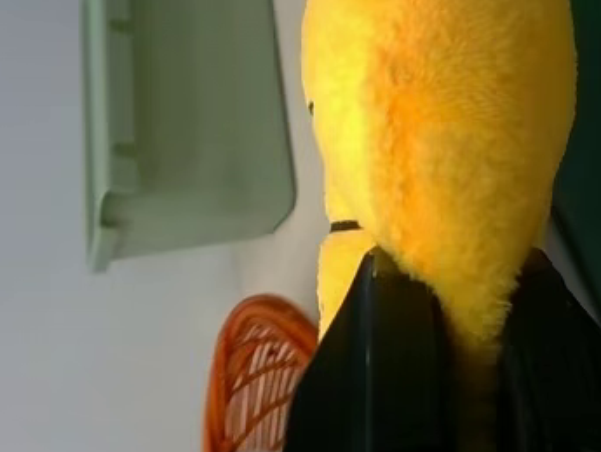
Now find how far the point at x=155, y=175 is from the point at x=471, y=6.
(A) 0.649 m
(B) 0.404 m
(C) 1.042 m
(B) 0.404 m
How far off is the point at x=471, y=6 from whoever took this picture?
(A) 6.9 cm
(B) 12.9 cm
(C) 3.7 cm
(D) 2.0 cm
(A) 6.9 cm
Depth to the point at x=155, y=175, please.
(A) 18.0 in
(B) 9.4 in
(A) 18.0 in
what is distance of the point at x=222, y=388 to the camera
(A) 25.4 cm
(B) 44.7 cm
(B) 44.7 cm
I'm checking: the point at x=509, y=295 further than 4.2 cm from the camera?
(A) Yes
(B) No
(A) Yes
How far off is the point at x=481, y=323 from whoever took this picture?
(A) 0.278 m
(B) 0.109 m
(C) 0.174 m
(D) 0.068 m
(D) 0.068 m
